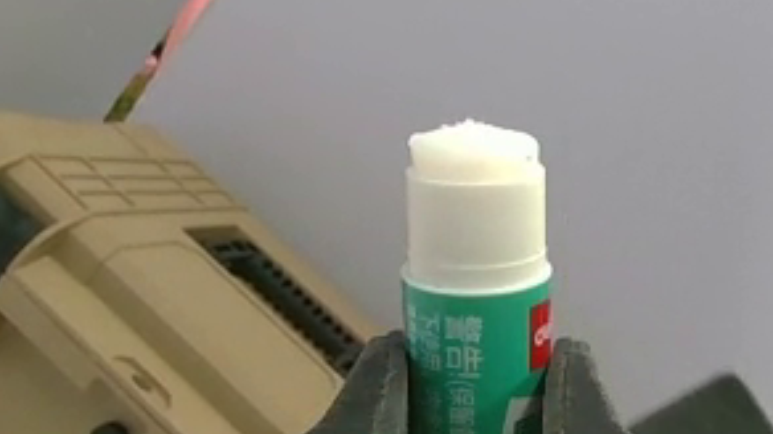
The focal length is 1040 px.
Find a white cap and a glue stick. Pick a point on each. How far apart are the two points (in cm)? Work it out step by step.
White cap: at (477, 178), depth ≈ 12.6 cm
Glue stick: at (477, 273), depth ≈ 12.9 cm
Difference across the image ≈ 1.2 cm
Depth difference = 12.9 − 12.6 = 0.3 cm
Total distance = √(difference across the image² + depth difference²) = √(1.2² + 0.3²) = 1.2 cm
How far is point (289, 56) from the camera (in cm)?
86.7
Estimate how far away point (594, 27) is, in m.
0.807
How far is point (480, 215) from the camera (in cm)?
12.7
